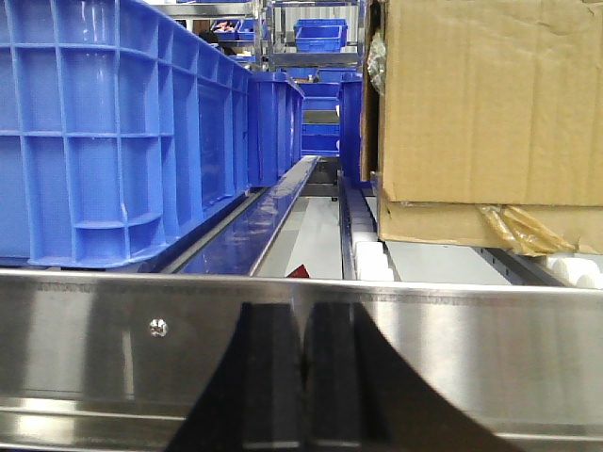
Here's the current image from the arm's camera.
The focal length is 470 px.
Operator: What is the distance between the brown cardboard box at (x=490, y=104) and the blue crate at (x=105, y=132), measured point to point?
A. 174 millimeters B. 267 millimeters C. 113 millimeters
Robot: B.
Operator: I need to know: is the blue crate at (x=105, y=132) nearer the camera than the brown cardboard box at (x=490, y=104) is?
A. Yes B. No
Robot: A.
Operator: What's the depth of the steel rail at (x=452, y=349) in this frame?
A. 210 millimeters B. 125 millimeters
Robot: A.
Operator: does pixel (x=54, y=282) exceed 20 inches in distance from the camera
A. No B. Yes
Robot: A.
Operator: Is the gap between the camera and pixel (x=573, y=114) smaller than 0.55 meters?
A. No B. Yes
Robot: B.
